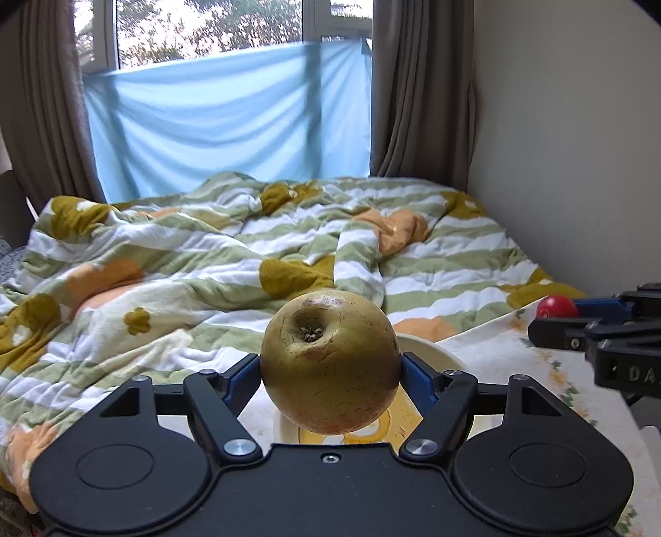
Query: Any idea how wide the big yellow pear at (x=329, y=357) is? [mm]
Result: Roughly 59 mm.
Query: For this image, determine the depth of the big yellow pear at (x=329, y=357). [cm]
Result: Roughly 11.3 cm.
